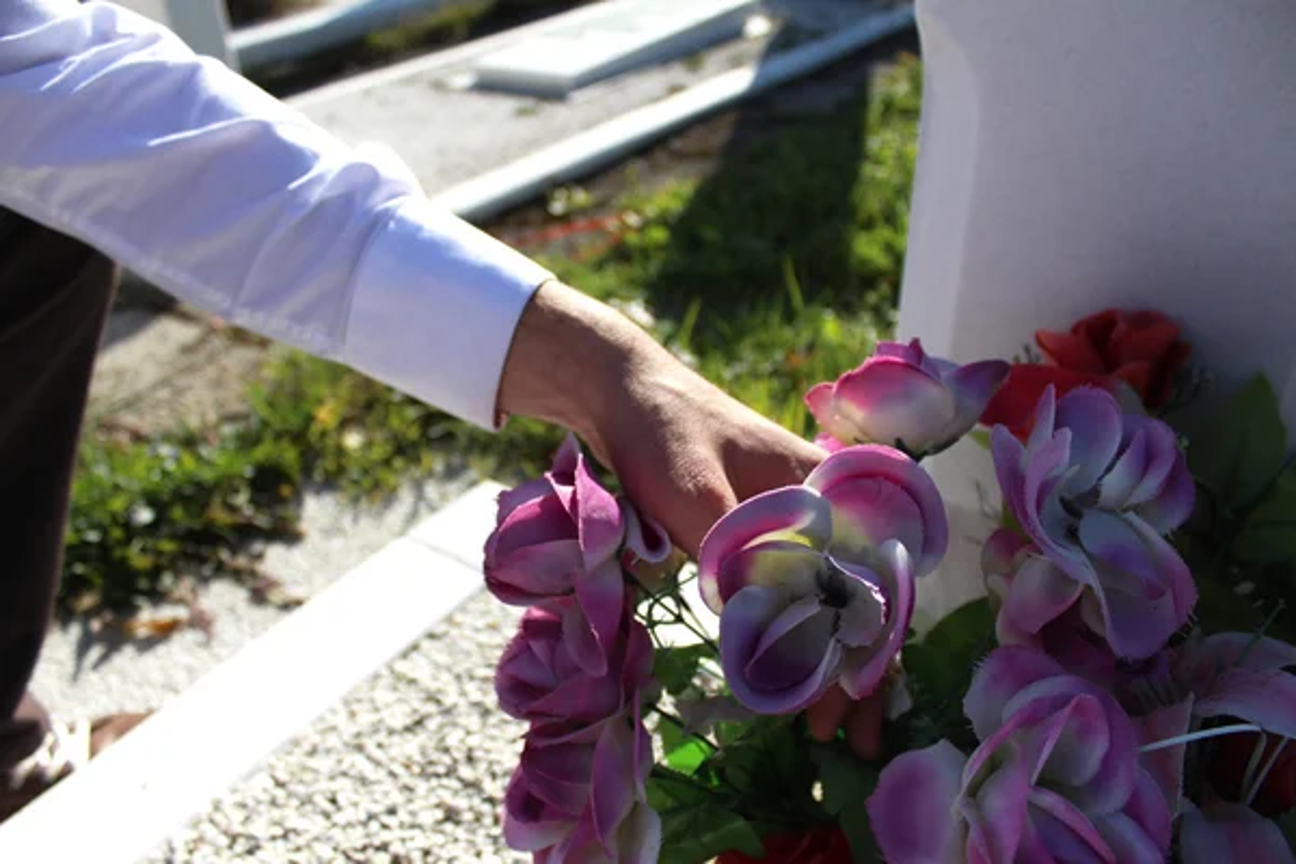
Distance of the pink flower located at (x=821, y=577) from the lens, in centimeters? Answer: approx. 67.7 cm
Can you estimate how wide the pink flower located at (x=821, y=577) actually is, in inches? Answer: approx. 4.1 in
